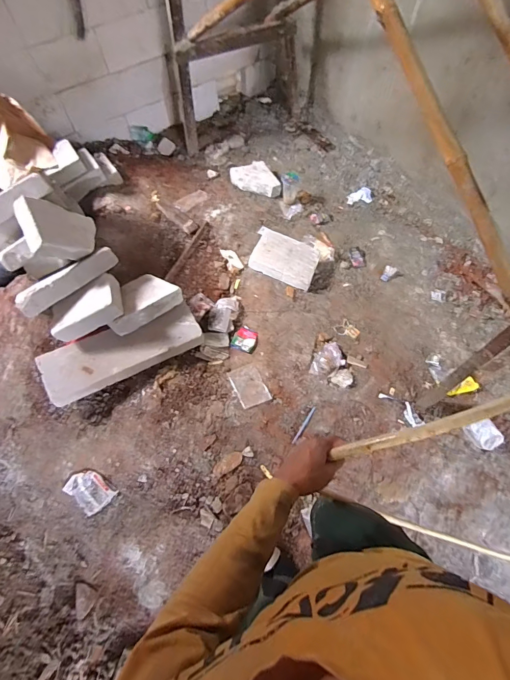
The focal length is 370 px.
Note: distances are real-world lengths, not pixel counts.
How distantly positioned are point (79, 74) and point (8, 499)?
1.89 metres

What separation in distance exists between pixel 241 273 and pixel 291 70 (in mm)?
1196

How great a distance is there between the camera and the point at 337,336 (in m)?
1.58

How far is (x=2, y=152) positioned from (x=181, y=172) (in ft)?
2.98

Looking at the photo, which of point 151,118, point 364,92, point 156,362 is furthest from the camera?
point 151,118

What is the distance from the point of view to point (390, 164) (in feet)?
6.26

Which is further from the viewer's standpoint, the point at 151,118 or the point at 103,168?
the point at 151,118

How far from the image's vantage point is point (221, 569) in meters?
0.42

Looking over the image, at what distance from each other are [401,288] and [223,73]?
1.68m

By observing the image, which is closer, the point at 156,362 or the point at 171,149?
the point at 156,362

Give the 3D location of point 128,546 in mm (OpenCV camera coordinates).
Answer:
(-415, 678, 1222)

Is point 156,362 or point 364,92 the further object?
point 364,92

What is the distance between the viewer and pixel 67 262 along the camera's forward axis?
4.535ft

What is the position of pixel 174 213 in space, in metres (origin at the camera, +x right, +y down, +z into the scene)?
(-0.395, -0.617, 1.824)

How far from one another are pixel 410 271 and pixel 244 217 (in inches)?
33.21

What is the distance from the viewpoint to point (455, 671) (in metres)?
0.19

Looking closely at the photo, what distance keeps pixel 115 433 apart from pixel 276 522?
103.4 centimetres

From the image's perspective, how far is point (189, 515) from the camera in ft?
4.12

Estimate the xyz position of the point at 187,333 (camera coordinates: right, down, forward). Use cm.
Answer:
(-26.3, -2.7, 146.0)

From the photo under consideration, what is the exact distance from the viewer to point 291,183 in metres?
1.87

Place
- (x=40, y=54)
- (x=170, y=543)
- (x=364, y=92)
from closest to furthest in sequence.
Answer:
1. (x=170, y=543)
2. (x=40, y=54)
3. (x=364, y=92)

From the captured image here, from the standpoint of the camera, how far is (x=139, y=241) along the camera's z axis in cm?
172.4

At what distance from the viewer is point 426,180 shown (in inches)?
71.79
